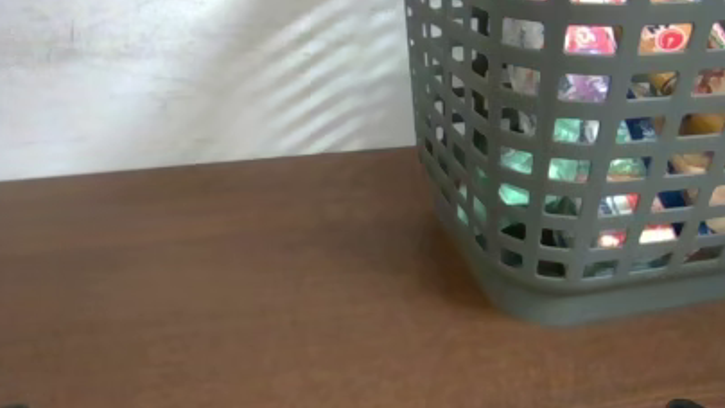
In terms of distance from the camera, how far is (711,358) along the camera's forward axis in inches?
13.72

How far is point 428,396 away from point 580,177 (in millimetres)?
149

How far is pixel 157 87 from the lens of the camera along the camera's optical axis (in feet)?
1.892

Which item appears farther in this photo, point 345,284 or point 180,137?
point 180,137

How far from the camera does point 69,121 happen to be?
57.8 centimetres

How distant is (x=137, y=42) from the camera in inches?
21.87

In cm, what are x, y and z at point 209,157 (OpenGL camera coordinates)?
(-16.1, 4.9, -61.8)

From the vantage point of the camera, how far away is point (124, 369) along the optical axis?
1.151ft

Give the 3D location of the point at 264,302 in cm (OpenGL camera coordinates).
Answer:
(-6.8, -7.0, -40.8)

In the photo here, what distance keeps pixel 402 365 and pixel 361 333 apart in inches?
1.53

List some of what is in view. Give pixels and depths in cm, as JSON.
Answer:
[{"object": "white wall", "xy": [61, 31], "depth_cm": 54.1}, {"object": "container", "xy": [655, 274], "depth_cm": 36.1}]

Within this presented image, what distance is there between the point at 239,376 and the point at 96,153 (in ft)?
1.167

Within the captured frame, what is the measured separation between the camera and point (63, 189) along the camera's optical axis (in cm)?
57.2

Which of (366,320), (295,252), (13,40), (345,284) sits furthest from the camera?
(13,40)

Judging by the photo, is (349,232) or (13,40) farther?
(13,40)

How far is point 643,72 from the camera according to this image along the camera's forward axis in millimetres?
275

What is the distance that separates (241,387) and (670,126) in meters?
0.273

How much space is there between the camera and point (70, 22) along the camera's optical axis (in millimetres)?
539
